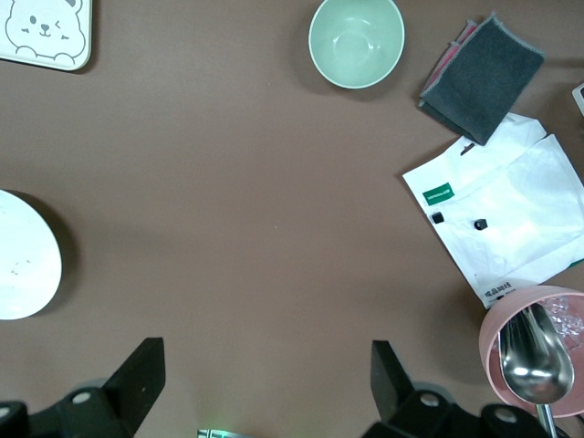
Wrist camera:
**Question:** For this image, determine the depth of the table located at (264, 379). Answer in a sentence.
**Answer:** Its depth is about 0.624 m.

**Question:** is the camera less than 0.3 m away from the point at (177, 286)
Yes or no?
**Answer:** no

**Question:** Compute the depth of the point at (567, 385) in camera coordinates. Answer in a sentence.
**Answer:** I'd estimate 0.503 m.

**Question:** So how far away from us is the point at (139, 139) in this picture? Tell me briefly.
**Answer:** Approximately 0.537 m.

**Question:** What's the z-distance of the point at (435, 316) from the camera? Tell me briefly.
**Answer:** Estimated at 0.581 m.

**Question:** Estimate depth: the point at (288, 314). Answer in a sentence.
**Answer:** It's about 0.593 m away.

**Question:** What's the camera's distance to the point at (57, 96)? Answer in a sentence.
**Answer:** I'd estimate 0.528 m.

